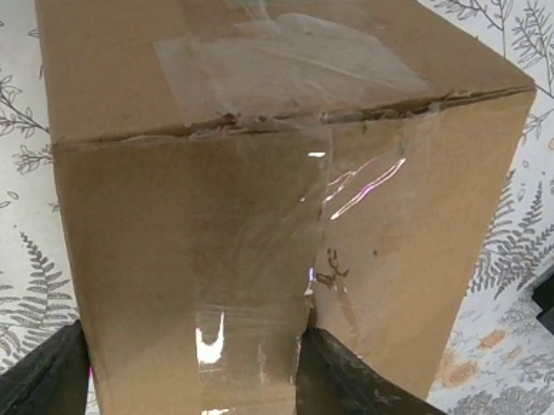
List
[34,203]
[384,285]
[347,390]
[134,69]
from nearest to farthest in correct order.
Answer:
1. [347,390]
2. [134,69]
3. [384,285]
4. [34,203]

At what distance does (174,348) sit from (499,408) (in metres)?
0.499

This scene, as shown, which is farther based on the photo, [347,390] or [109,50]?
[109,50]

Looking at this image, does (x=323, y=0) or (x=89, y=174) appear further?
(x=323, y=0)

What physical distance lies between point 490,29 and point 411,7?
13.9 centimetres

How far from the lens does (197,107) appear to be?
108 millimetres

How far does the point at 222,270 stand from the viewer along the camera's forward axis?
12.2 cm

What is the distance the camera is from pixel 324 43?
138mm

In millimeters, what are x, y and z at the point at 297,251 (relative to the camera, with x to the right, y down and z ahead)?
(4, 9, 127)

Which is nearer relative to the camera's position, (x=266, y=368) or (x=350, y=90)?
(x=350, y=90)

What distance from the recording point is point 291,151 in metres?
0.112

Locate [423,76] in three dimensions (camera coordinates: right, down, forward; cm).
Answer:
(2.8, -2.5, 12.7)

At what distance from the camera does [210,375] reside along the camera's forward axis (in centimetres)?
14.0

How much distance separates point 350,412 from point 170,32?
91 millimetres

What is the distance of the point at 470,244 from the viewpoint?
0.149 m

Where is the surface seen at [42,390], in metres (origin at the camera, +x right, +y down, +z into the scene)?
(-0.038, 0.030, 0.095)

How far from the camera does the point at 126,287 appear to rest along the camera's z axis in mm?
116

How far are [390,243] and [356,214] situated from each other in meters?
0.014

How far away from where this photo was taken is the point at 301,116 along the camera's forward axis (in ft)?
0.363

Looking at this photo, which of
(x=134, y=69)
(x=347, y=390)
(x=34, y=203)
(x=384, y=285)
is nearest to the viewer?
(x=347, y=390)

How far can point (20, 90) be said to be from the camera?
0.207 m

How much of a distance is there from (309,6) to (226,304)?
7.9cm
